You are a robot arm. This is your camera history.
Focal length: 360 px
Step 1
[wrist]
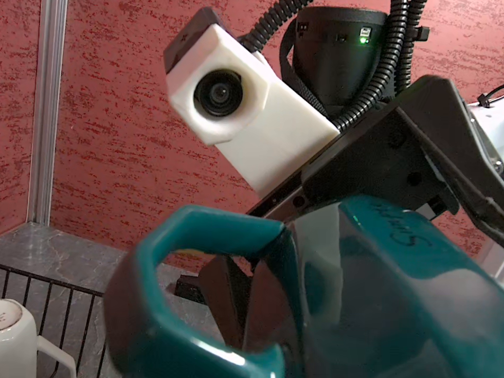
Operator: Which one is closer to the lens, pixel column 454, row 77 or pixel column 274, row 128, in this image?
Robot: pixel column 274, row 128
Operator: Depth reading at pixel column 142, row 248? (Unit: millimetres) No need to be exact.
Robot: 69 millimeters
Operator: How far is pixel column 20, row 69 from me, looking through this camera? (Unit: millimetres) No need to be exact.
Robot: 664 millimeters
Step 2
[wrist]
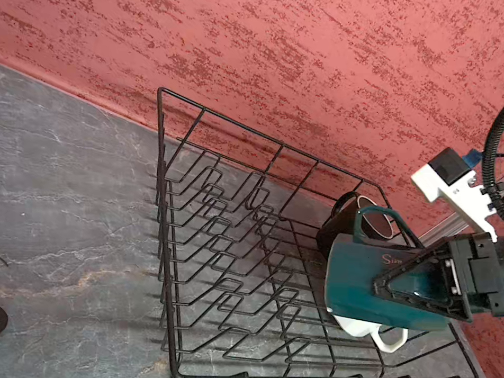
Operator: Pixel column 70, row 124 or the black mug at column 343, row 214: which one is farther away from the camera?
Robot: the black mug at column 343, row 214
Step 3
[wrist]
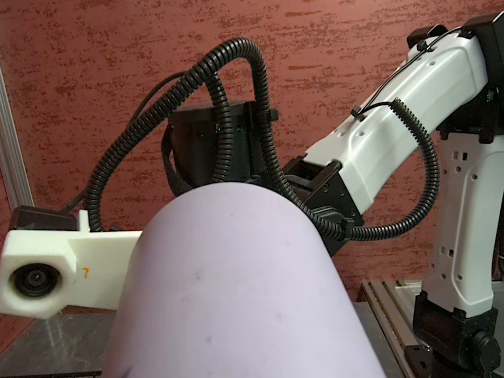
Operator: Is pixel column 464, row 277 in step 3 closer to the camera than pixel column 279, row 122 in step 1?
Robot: no
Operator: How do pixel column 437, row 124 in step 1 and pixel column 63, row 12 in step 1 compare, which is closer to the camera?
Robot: pixel column 437, row 124 in step 1
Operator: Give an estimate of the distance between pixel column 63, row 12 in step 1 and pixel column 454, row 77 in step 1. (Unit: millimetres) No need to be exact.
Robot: 757 millimeters
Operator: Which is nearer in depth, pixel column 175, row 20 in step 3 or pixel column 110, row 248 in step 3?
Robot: pixel column 110, row 248 in step 3
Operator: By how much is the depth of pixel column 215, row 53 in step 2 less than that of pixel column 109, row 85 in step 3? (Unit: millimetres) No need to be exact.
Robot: 175 millimeters
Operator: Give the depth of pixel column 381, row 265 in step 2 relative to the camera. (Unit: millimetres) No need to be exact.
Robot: 359 millimeters
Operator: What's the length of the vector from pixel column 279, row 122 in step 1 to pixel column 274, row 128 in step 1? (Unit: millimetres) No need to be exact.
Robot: 3 millimeters
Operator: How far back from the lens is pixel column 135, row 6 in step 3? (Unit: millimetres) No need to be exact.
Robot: 681 millimeters
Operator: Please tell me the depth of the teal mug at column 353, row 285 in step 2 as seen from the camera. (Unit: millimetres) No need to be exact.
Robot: 356 millimeters
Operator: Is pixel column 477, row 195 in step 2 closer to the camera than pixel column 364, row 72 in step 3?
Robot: yes
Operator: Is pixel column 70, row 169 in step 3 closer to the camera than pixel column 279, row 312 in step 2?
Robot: no
